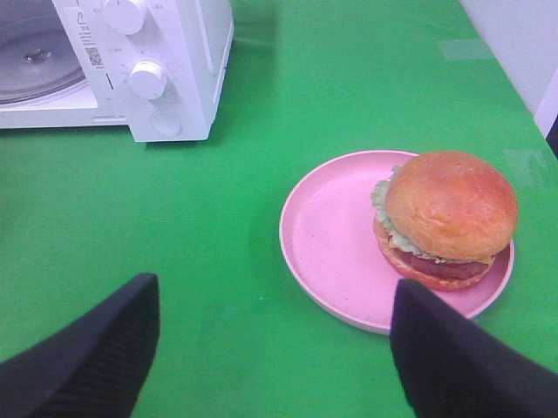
Q1. Not the pixel distance, the real one: how far is the pink plate near (336, 235) from the burger near (446, 218)?
A1. 12.4 centimeters

Q2. Checking: how far is the pink plate near (336, 235) from my camera right now?
A2. 43.4 centimeters

Q3. Please determine how far apart the spot at pixel (223, 107) and the spot at pixel (144, 270) are.
A3. 26.4 centimeters

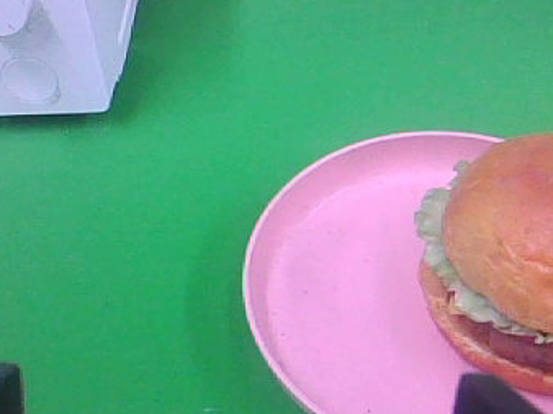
Q4. Not the pixel distance, the real one: how far is the pink plate near (349, 300) from the spot at pixel (550, 95)?
A4. 21.8 centimeters

Q5. Checking: how far is the spot at pixel (167, 391) from my camera right now?
A5. 40.2 centimeters

Q6. Please determine how far apart the spot at pixel (167, 391) and the spot at pixel (66, 74) are.
A6. 21.4 centimeters

